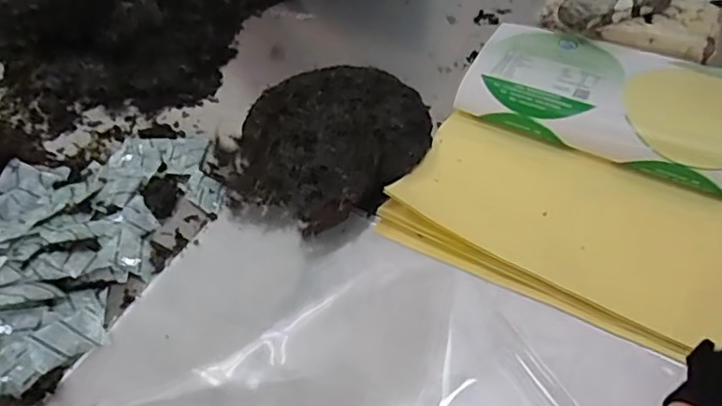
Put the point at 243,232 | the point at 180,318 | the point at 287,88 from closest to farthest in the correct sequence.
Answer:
the point at 180,318 < the point at 243,232 < the point at 287,88

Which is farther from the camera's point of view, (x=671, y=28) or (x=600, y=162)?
(x=671, y=28)

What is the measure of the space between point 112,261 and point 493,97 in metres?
0.43

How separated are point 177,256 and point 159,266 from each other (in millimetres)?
19

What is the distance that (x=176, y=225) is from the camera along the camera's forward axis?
0.59 m

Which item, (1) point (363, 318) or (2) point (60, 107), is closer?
(1) point (363, 318)

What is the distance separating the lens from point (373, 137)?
61.6 cm

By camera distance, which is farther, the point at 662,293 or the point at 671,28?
the point at 671,28

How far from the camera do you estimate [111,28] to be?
71.9 cm

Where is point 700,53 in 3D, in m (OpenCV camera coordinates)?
(0.396, -0.174, 0.680)

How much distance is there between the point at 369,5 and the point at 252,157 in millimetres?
360

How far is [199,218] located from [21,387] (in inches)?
8.30

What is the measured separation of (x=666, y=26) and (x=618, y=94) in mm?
146

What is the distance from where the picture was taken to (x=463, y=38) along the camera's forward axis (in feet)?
2.56

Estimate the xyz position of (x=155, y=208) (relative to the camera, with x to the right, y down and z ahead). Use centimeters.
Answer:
(-21.1, 0.5, 59.9)

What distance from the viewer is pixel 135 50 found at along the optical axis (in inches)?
28.42

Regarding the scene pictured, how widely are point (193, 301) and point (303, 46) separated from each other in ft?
1.30

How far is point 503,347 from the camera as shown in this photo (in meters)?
0.49

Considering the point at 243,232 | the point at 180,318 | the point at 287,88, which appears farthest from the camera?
the point at 287,88

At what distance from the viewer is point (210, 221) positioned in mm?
583

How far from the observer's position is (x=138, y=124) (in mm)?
681

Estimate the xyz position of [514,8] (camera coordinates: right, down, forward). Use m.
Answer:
(0.222, -0.280, 0.842)

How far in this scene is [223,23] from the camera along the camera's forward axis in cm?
77.9
